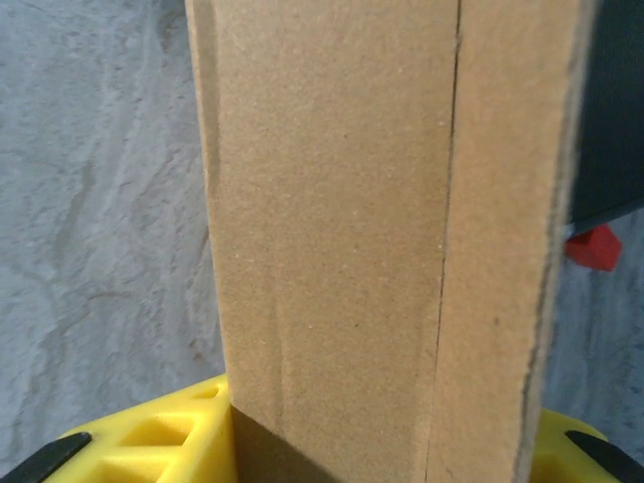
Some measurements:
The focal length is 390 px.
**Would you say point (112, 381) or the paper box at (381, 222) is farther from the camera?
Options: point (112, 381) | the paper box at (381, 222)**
point (112, 381)

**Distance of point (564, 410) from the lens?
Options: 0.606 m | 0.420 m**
0.420 m

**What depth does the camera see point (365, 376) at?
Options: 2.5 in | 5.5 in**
2.5 in

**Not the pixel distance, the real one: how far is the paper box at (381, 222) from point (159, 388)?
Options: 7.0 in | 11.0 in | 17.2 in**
7.0 in

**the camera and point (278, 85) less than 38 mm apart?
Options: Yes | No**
No

